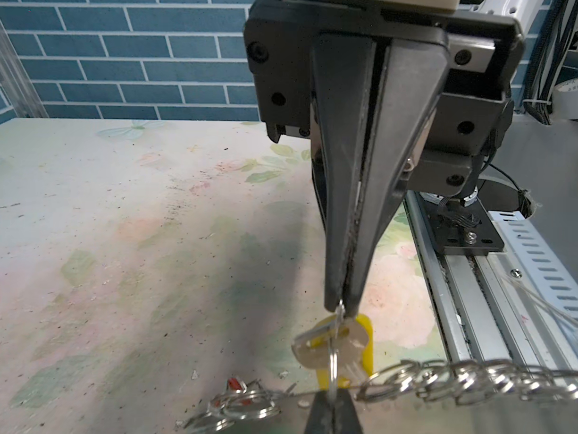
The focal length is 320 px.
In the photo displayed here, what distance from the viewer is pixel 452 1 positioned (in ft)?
0.32

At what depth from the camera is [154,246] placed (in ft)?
1.15

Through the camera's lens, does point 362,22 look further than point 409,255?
No

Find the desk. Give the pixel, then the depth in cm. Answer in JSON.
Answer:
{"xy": [36, 229], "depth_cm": 39.3}

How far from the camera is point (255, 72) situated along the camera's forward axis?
11.3 cm

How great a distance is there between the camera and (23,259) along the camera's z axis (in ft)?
1.16

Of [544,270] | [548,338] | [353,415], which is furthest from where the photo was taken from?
[544,270]

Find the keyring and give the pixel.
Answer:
(349, 350)

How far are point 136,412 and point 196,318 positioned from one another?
0.234ft

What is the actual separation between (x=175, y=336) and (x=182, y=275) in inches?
2.52

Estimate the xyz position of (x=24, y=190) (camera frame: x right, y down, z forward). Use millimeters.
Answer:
(-340, -34, 465)

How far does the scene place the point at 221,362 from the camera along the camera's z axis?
0.792 feet

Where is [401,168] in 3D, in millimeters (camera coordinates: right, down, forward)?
(32, -12, 86)

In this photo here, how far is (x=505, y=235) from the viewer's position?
1.042ft

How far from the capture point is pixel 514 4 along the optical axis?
0.25 m

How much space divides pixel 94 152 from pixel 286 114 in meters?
0.52

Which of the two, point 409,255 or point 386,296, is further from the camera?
point 409,255

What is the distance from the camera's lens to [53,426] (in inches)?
8.70

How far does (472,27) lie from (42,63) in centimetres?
81.9
